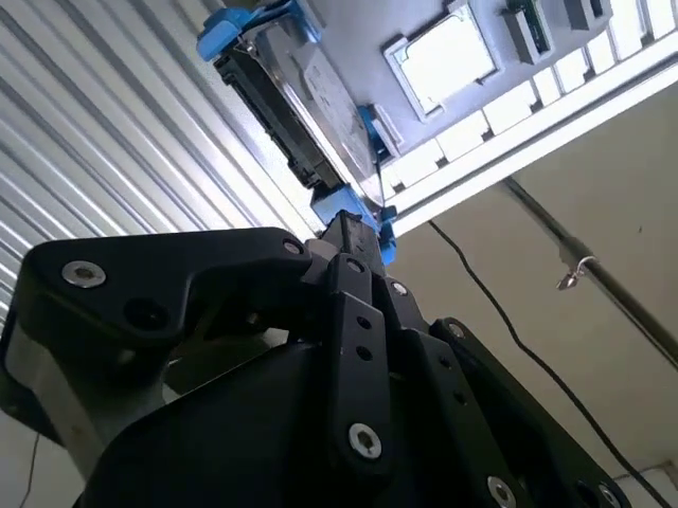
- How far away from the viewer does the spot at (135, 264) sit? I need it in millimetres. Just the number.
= 79
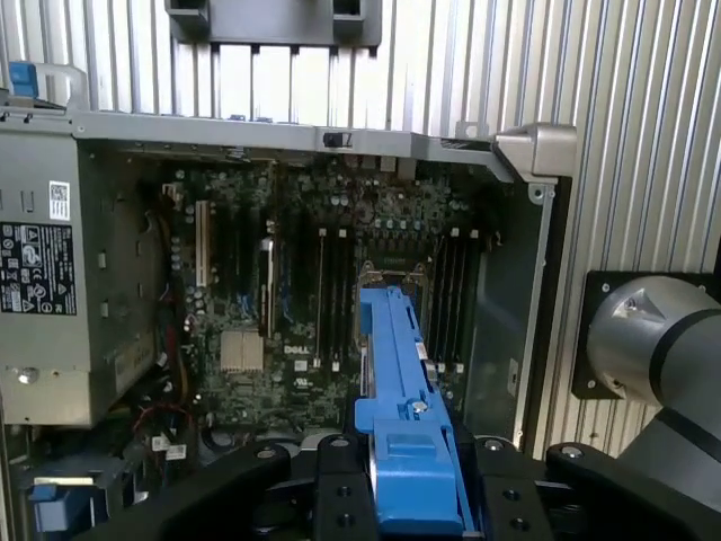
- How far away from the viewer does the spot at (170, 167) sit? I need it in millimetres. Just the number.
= 436
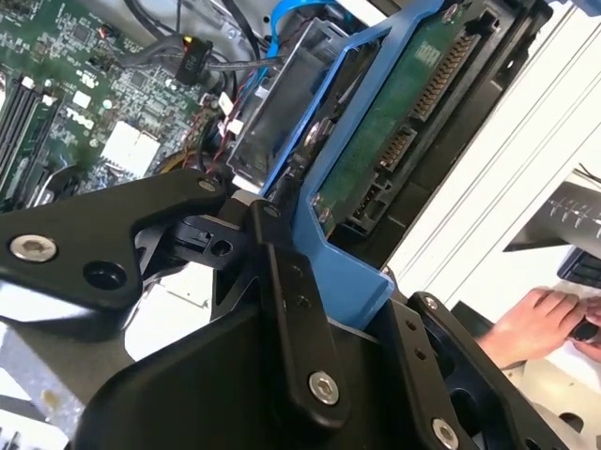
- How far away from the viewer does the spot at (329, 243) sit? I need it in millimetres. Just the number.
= 115
